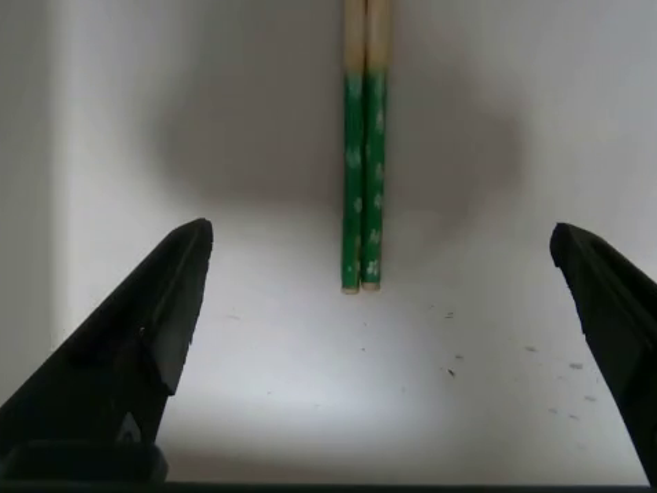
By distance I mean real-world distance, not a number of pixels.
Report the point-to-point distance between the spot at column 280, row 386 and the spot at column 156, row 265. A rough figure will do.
103 millimeters.
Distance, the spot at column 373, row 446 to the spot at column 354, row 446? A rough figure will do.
8 millimeters.
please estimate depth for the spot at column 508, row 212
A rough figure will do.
162 millimeters.
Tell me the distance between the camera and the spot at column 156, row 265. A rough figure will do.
100 millimeters.
